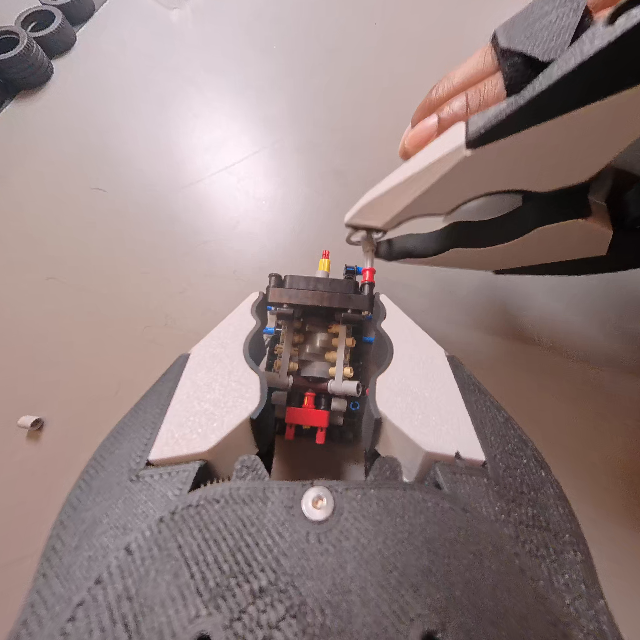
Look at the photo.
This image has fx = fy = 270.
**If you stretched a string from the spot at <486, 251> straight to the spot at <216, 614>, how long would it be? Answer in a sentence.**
The 3D distance between the spot at <486, 251> and the spot at <216, 614> comes to 14.5 cm.

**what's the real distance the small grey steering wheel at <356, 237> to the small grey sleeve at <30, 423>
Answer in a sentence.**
Between the small grey steering wheel at <356, 237> and the small grey sleeve at <30, 423>, the distance is 21.8 cm.

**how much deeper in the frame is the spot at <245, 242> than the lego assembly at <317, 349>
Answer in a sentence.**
The spot at <245, 242> is farther from the camera than the lego assembly at <317, 349> by 5.6 cm.

